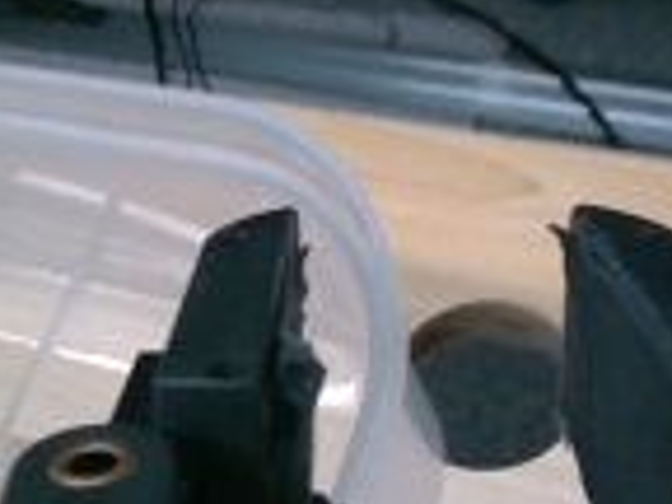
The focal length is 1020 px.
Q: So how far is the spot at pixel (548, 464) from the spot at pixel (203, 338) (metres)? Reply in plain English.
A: roughly 0.185 m
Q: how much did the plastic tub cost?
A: can't tell from the photo
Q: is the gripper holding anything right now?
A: no, its jaws are open and there's nothing gripped between them.
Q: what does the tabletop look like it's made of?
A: light-coloured wood
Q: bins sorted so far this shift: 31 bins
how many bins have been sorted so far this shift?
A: 31 bins have been sorted so far this shift.
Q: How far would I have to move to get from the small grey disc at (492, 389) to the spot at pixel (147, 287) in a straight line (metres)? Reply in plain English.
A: My estimate is 0.102 m.
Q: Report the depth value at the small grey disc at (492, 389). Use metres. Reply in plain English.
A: Roughly 0.265 m.
